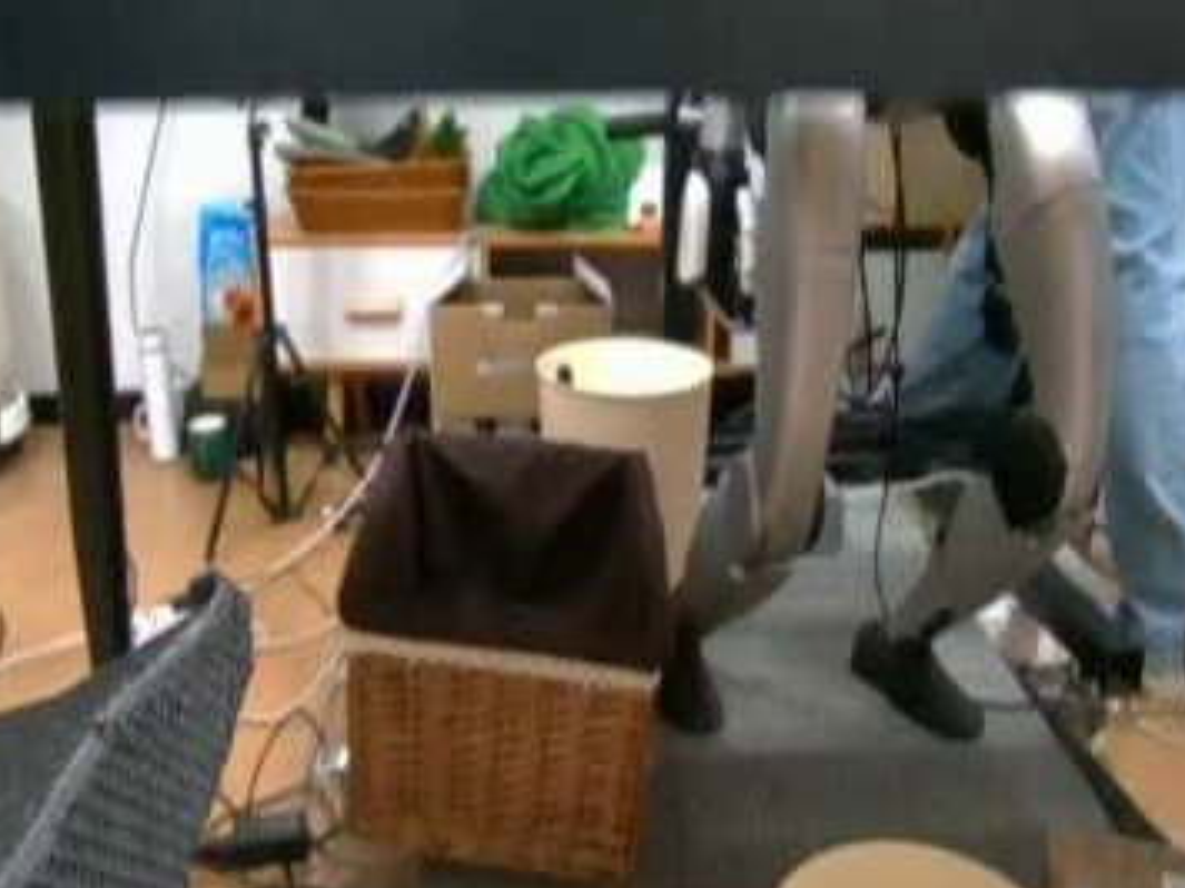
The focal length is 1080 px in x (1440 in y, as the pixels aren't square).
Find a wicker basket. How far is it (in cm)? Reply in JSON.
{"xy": [495, 756], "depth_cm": 107.4}
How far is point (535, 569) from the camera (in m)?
1.434
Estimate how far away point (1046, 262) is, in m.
1.122
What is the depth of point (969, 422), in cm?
201.5
